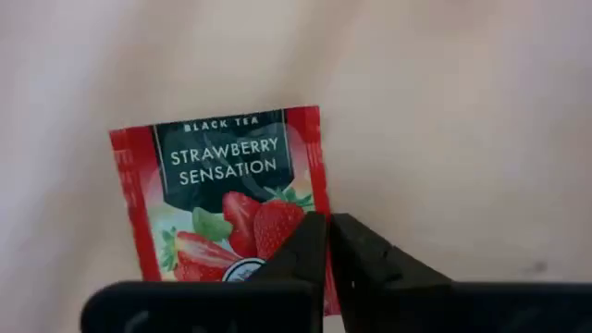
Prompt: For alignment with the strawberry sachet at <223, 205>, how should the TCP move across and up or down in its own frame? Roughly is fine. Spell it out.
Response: Thirty-four millimetres to the left, twelve millimetres up.

